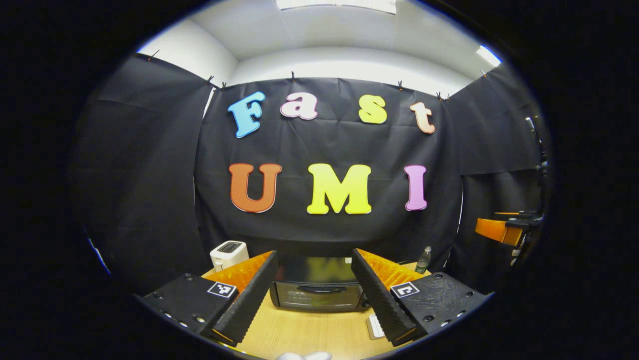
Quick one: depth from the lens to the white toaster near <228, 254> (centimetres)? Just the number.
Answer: 52.0
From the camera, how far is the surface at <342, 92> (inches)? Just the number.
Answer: 34.2
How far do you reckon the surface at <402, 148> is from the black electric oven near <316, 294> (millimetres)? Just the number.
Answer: 898
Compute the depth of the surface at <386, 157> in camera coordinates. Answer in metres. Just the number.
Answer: 0.820
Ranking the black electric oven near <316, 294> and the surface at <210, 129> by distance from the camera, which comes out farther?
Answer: surface at <210, 129>
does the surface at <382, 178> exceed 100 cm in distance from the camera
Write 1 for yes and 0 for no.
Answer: 0
